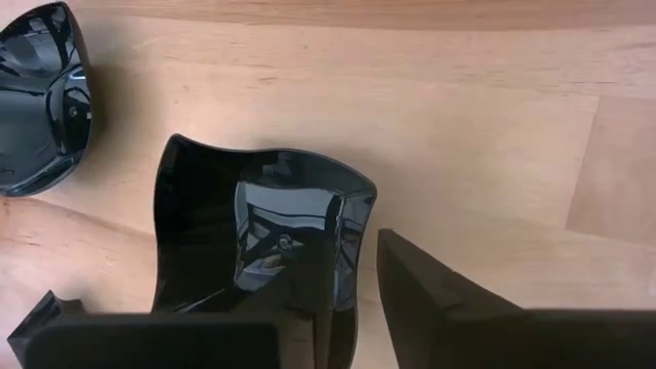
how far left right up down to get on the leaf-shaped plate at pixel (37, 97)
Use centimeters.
left 15.9 cm / up 3.9 cm
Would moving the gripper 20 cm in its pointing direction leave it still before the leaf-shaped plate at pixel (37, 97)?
no
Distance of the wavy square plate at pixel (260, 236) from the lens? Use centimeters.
12.5 cm
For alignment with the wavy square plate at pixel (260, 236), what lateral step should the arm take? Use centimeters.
left 3.5 cm
